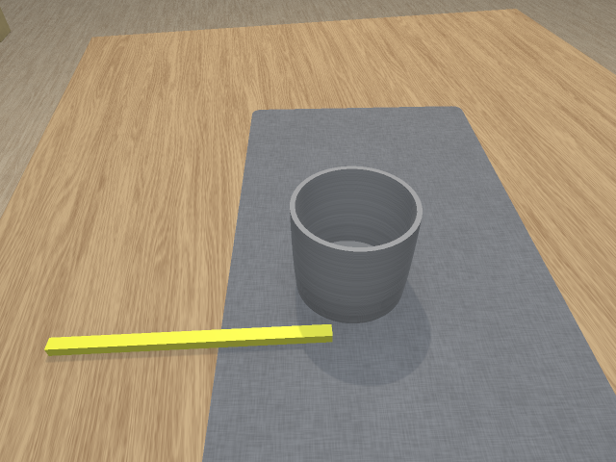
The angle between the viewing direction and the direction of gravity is 47°.
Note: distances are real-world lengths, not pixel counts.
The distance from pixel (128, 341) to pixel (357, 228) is 0.244 m.
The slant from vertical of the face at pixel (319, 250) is 0°.
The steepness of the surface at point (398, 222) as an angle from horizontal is 89°.
